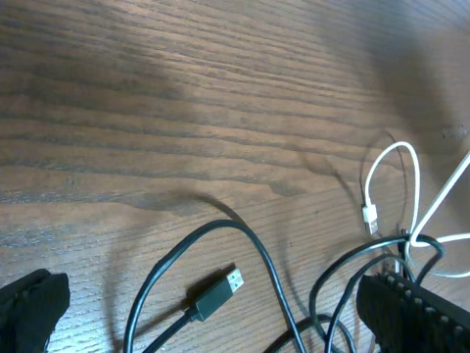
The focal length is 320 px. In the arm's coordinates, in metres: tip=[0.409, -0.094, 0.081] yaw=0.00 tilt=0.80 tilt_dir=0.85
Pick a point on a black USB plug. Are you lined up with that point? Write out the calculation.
Black USB plug: pixel (217, 292)
Where the gripper would land, going straight down: (117, 255)
Error right in the picture ≈ 0.059 m
Error up in the picture ≈ -0.025 m
Picture right, in the arm's axes = (cos(yaw), sin(yaw)) = (cos(0.00), sin(0.00)) = (1.000, 0.000)
Picture up, in the arm's axes = (-sin(yaw), cos(yaw)) = (0.000, 1.000)
Move = error right * picture right + error up * picture up = 0.059 * (1.000, 0.000) + (-0.025) * (0.000, 1.000) = (0.059, -0.025) m
Target = tip + move = (0.409, -0.094) + (0.059, -0.025) = (0.468, -0.119) m
Length of the move = sqrt(0.059^2 + (-0.025)^2) = 0.064 m
Lined up (within 0.02 m)? 0.064 >= 0.02, so no
